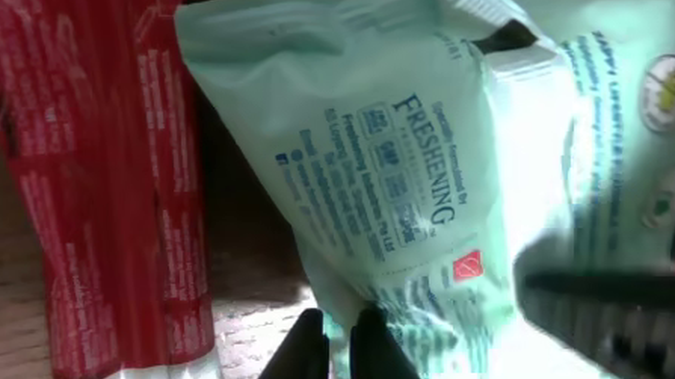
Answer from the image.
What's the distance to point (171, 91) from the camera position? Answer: about 7.4 centimeters
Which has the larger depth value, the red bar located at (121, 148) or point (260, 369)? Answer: point (260, 369)
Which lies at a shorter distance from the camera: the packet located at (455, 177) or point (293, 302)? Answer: the packet located at (455, 177)
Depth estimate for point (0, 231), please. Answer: about 8.3 centimeters
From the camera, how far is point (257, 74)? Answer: about 6.4 centimeters
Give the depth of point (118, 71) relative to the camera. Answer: about 7.0 centimeters
